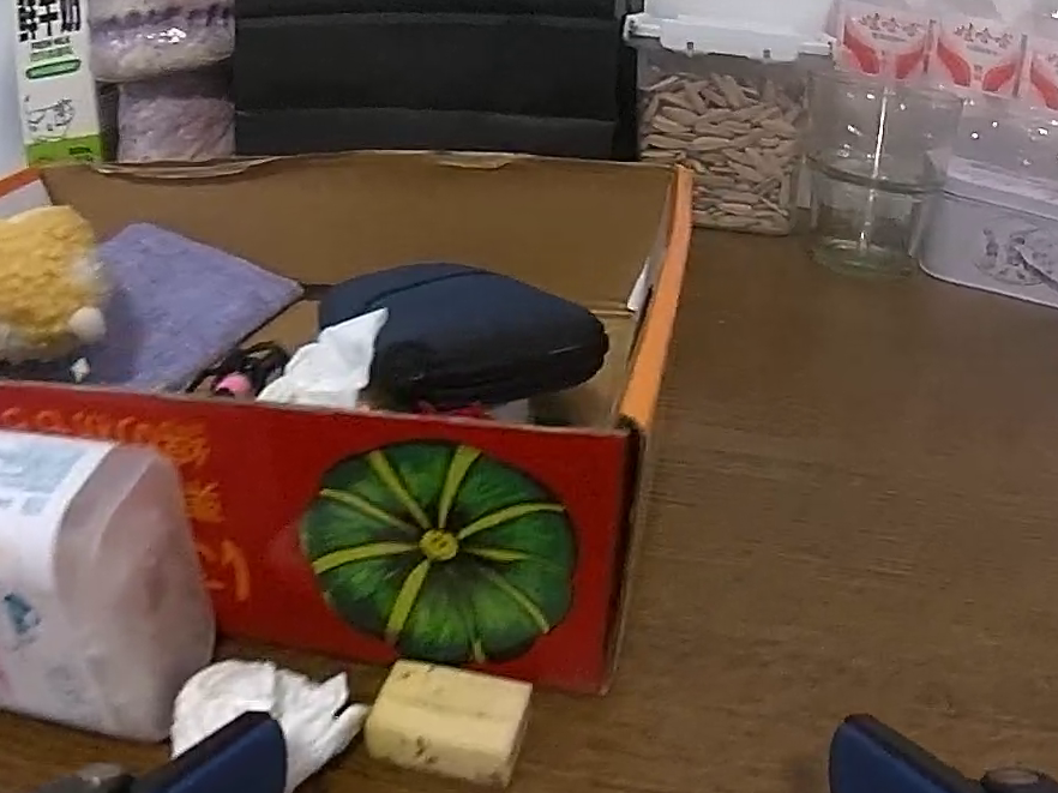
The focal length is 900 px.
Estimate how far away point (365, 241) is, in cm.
38.6
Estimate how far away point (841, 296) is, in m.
0.435
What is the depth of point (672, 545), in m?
0.256
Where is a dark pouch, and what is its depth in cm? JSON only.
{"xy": [479, 336], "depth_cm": 25.8}
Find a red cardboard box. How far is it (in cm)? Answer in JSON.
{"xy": [275, 486], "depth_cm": 18.0}
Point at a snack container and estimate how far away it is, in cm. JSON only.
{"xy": [725, 138], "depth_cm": 48.5}
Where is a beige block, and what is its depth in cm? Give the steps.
Pixel: (449, 720)
Endpoints: (371, 706), (523, 738)
Size in the image = √((523 - 371)² + (738 - 706)²) = 155 px
Actual size ≈ 3.3 cm
Distance from the camera = focal length · actual size / size in the image = 900 · 3.3 / 155 = 19.2 cm
